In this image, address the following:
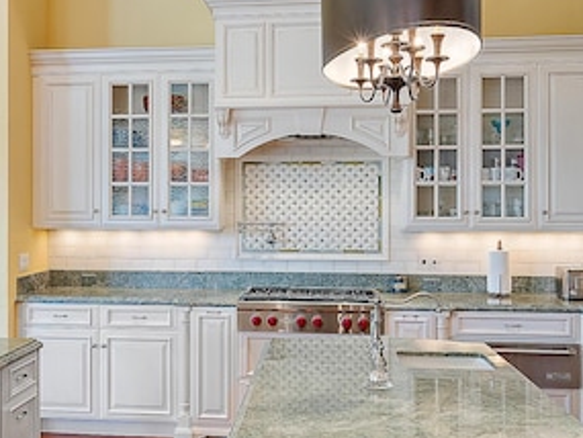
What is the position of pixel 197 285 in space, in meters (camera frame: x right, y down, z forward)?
(-0.69, 0.48, 5.32)

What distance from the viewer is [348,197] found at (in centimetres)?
531

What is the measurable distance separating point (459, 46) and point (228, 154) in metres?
2.95

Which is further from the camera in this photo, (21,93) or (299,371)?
(21,93)

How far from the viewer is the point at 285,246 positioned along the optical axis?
5327mm

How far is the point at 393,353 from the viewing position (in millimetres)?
3079

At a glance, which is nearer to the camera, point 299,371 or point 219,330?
point 299,371

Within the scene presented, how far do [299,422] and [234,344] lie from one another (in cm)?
272

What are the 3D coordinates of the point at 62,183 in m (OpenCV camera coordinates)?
(-1.62, -0.25, 5.05)

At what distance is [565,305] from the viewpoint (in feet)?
15.5

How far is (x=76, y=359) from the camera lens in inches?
188

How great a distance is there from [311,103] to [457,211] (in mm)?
1200

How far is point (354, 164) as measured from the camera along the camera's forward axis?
530cm

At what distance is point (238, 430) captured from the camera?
6.47 ft

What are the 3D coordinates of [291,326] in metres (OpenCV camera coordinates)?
(-0.01, 0.67, 4.62)

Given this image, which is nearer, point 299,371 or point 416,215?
point 299,371

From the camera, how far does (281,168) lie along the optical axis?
533 cm

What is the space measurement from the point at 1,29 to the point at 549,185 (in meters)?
3.66

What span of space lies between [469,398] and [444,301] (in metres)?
2.44

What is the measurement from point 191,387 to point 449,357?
7.28 feet

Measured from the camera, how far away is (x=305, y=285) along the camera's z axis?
17.3 feet
